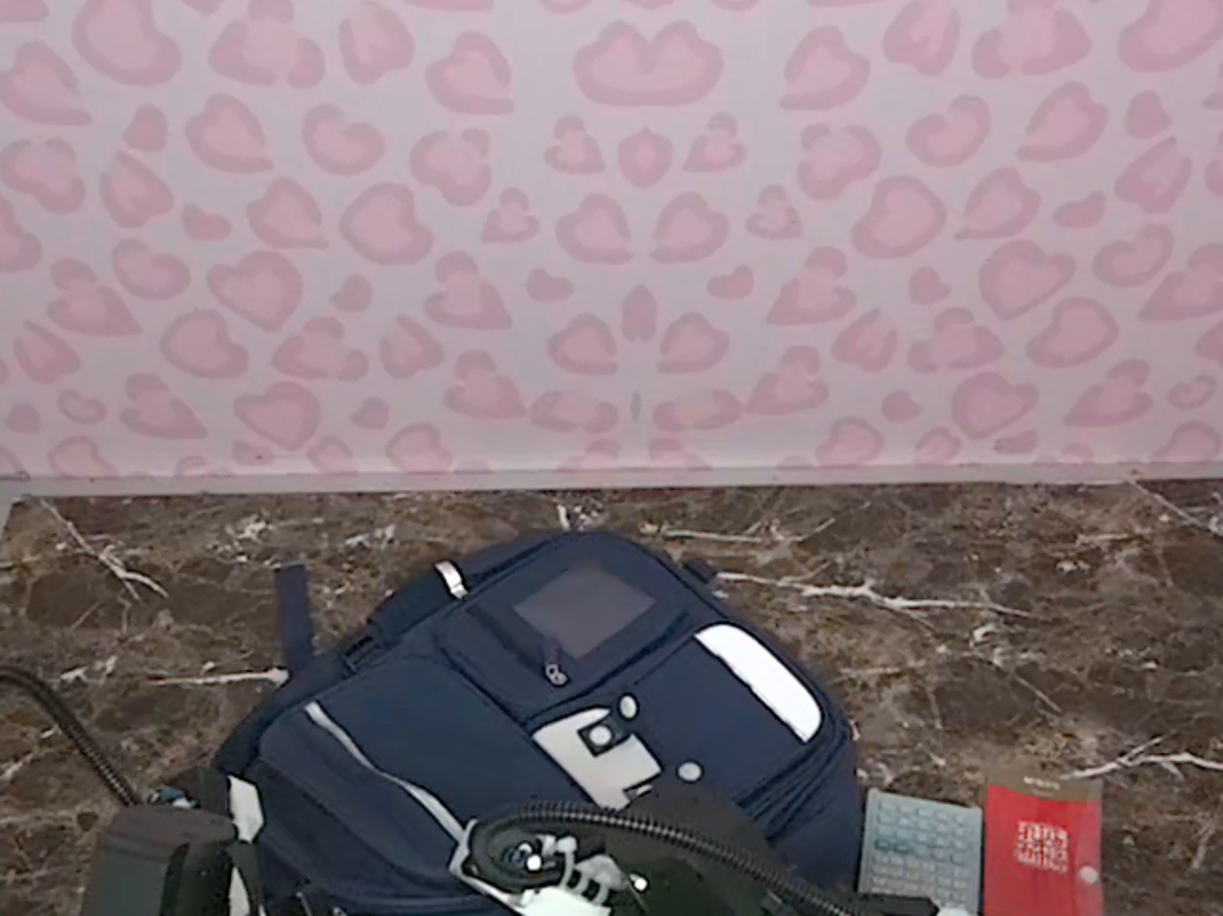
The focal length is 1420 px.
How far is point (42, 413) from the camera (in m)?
1.22
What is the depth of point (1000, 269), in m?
1.11
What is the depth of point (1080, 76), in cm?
98.8
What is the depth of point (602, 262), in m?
1.10
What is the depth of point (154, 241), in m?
1.09
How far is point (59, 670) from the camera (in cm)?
111.5
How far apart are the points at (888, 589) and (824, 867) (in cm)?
28.1
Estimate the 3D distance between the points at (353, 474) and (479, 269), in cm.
24.3
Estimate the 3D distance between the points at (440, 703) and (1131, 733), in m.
0.52
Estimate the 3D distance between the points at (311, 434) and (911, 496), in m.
0.53
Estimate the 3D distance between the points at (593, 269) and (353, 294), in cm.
19.1
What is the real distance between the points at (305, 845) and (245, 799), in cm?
11.0
